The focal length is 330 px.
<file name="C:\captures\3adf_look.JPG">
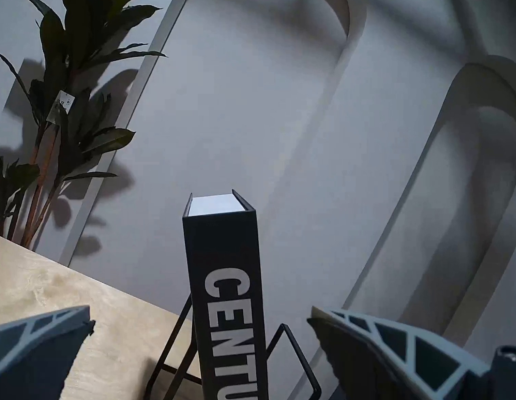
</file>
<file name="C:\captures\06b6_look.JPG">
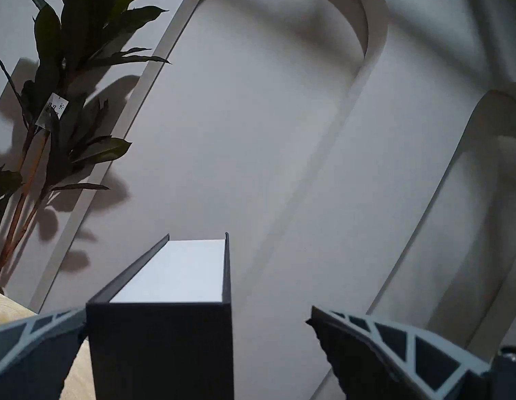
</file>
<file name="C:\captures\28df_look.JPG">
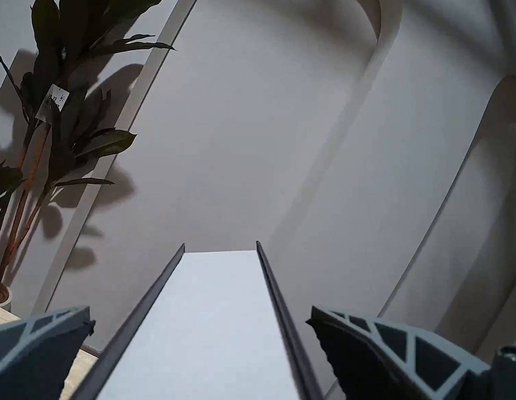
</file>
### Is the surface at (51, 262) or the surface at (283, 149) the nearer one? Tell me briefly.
The closer one is the surface at (51, 262).

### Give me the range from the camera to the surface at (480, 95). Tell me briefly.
About 138 cm.

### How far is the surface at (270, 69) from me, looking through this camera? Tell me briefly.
The camera is 144 cm from the surface at (270, 69).

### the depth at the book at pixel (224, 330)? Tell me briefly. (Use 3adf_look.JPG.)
Approximately 21 cm.

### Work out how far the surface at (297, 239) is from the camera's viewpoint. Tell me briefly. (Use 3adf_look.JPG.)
About 152 cm from the camera.

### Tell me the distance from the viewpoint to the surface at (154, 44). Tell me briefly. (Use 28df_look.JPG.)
About 100 cm.

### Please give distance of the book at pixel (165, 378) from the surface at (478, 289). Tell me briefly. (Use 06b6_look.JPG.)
Estimated: 209 cm.

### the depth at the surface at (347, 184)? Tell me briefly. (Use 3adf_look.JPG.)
Roughly 154 cm.

